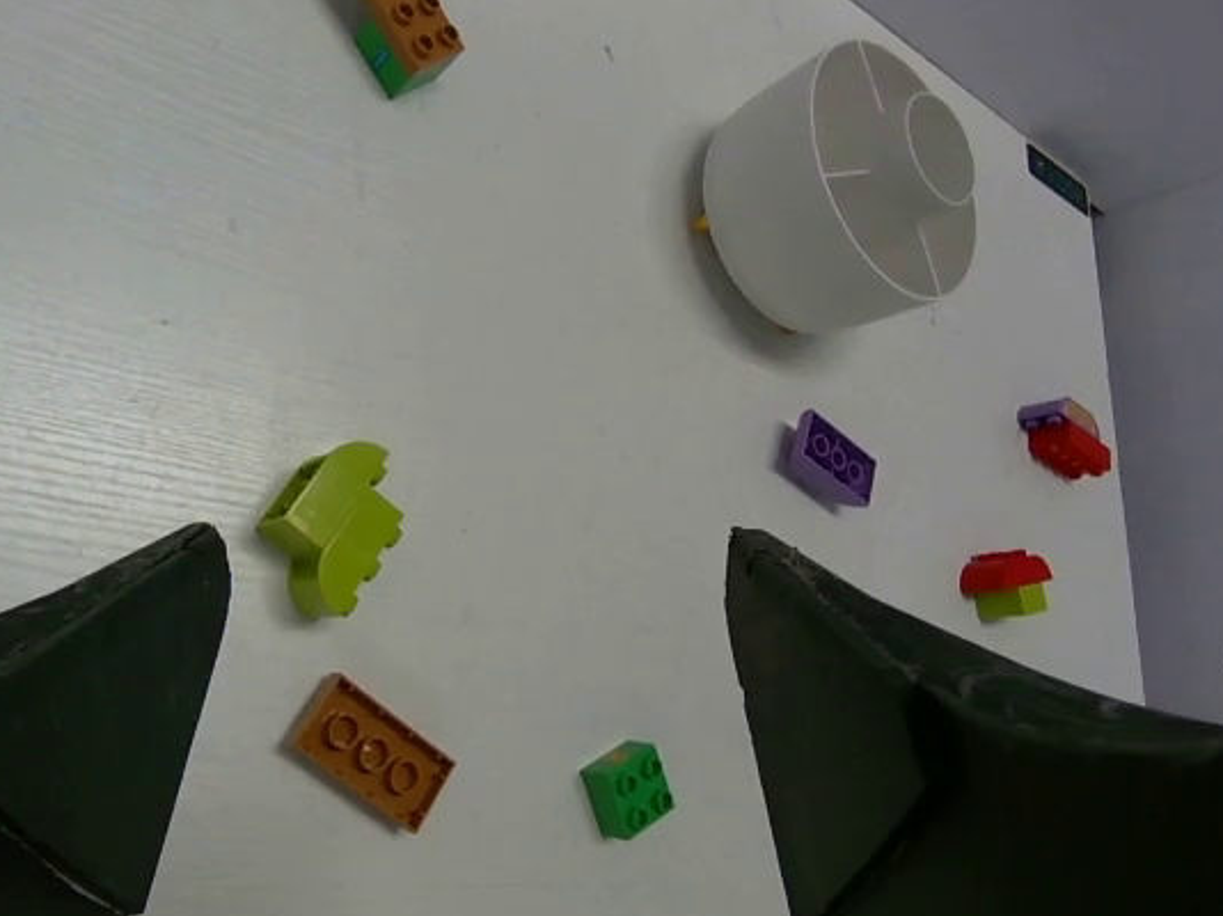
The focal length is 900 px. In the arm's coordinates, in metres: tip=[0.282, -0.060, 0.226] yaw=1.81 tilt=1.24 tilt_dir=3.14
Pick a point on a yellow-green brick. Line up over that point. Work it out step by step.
Yellow-green brick: pixel (330, 527)
Where the gripper would land: (145, 628)
Error right in the image ≈ 0.053 m
Error up in the image ≈ 0.037 m
Image right, in the arm's axes = (cos(yaw), sin(yaw)) = (cos(1.81), sin(1.81)) = (-0.237, 0.972)
Image up, in the arm's axes = (-sin(yaw), cos(yaw)) = (-0.972, -0.237)
Move = error right * image right + error up * image up = 0.053 * (-0.237, 0.972) + 0.037 * (-0.972, -0.237) = (-0.049, 0.043) m
Goal = tip + move = (0.282, -0.060) + (-0.049, 0.043) = (0.233, -0.017) m
Length of the move = sqrt((-0.049)^2 + 0.043^2) = 0.065 m
Lined up before moving (within 0.02 m)? 0.065 >= 0.02, so no
